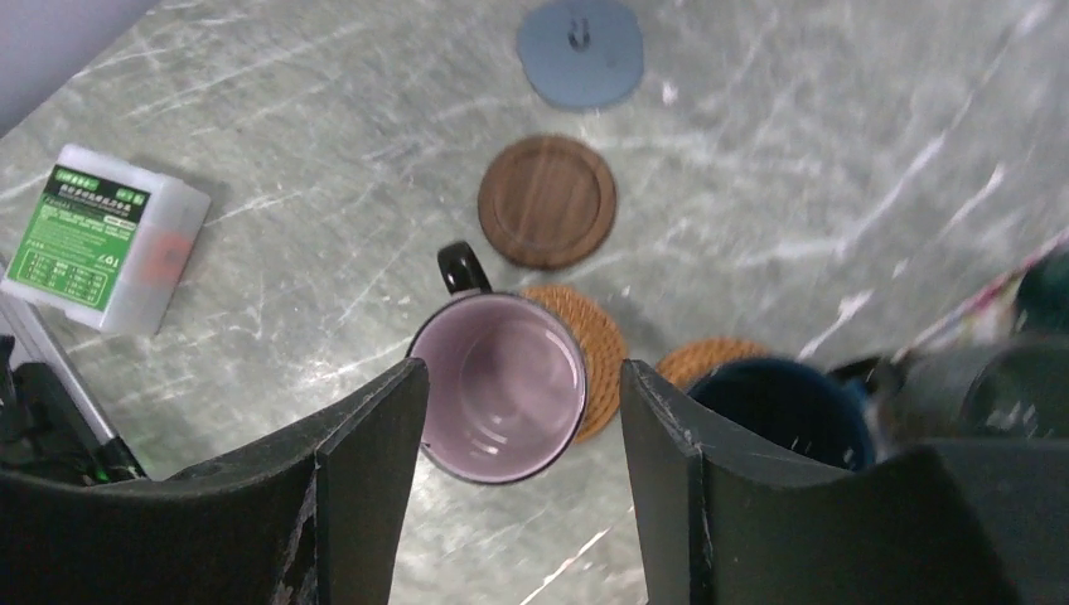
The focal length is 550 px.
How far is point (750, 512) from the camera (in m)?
0.055
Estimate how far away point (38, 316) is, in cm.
38.9
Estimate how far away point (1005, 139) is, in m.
0.334
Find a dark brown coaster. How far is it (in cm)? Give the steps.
Pixel: (547, 192)
Endpoints: (478, 202), (615, 202)
Apparent size = 615 - 478 = 137 px
Actual size ≈ 8.9 cm
Depth = focal length × actual size / apparent size = 550 × 8.9 / 137 = 35.7 cm
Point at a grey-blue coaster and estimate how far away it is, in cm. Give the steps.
Pixel: (580, 37)
Endpoints: (520, 54), (643, 54)
Apparent size = 643 - 520 = 123 px
Actual size ≈ 8.4 cm
Depth = focal length × actual size / apparent size = 550 × 8.4 / 123 = 37.6 cm
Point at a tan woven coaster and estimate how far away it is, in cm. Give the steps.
Pixel: (595, 330)
Endpoints: (561, 285), (610, 419)
Apparent size = √((610 - 561)² + (419 - 285)²) = 143 px
Actual size ≈ 8.8 cm
Depth = focal length × actual size / apparent size = 550 × 8.8 / 143 = 33.8 cm
